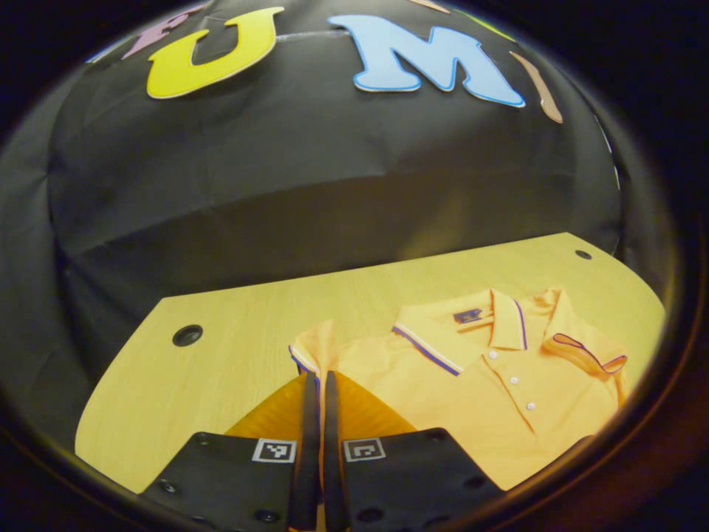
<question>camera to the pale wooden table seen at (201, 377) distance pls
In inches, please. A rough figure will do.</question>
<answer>8 inches</answer>
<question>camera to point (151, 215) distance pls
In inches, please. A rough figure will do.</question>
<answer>13 inches</answer>
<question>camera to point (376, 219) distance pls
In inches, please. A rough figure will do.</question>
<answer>16 inches</answer>
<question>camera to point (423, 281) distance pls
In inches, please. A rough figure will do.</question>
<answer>15 inches</answer>
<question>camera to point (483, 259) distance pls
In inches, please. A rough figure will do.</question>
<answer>17 inches</answer>
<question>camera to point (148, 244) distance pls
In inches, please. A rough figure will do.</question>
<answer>14 inches</answer>
